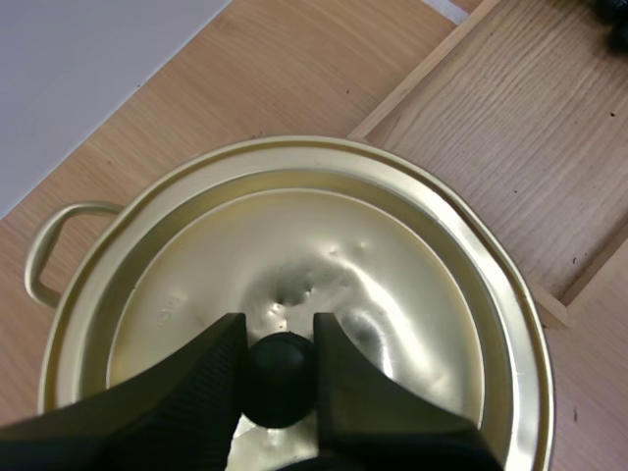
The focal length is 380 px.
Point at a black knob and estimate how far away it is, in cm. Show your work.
Position in the image: (280, 378)
Opposite edges: (278, 333), (278, 428)
Span in pixels = 428 − 333 = 95 px
Actual span ≈ 2.7 cm
Depth = focal length × actual span ÷ span in pixels = 380 × 2.7 ÷ 95 = 10.8 cm
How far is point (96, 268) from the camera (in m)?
0.137
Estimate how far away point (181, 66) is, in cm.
27.7
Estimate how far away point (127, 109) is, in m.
0.273
